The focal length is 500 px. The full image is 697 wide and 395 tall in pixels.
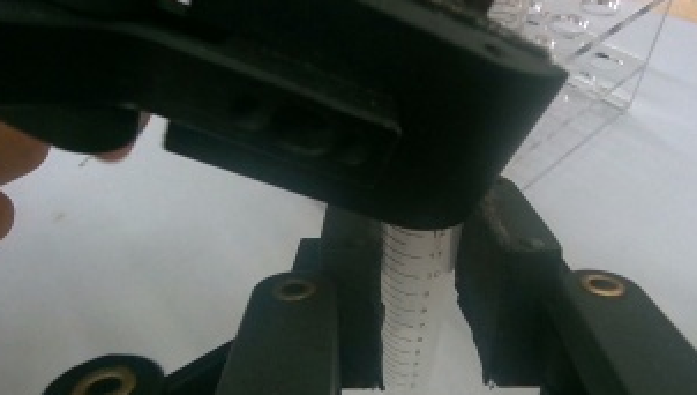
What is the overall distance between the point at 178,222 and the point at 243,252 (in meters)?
0.040

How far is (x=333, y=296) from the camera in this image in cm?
8.1

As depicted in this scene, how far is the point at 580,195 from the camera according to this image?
0.233 m

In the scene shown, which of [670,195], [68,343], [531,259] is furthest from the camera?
[670,195]

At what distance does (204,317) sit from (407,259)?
129mm

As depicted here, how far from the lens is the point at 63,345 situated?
0.668 ft

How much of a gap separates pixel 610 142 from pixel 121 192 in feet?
0.841

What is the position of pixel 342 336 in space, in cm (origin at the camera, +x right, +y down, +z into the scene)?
(-0.1, 2.5, 8.9)

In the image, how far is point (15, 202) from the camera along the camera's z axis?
26.6 centimetres

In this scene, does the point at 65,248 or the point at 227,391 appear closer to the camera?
the point at 227,391

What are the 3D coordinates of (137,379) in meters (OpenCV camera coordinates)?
(-0.028, 0.025, 0.068)

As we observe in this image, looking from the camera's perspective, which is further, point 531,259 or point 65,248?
point 65,248

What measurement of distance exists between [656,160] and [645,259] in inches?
2.70

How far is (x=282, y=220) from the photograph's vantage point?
24.0cm

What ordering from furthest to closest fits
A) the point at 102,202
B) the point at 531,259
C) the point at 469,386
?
1. the point at 102,202
2. the point at 469,386
3. the point at 531,259

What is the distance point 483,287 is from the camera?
9.6 centimetres

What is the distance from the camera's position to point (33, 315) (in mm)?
216

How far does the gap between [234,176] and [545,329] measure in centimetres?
20.5

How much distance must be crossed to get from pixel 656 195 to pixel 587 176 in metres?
0.032

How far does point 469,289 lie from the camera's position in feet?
0.341

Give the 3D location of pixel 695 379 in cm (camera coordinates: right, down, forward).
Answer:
(4.5, 2.3, 6.0)

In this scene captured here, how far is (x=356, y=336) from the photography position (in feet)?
0.294

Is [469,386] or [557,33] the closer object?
[469,386]
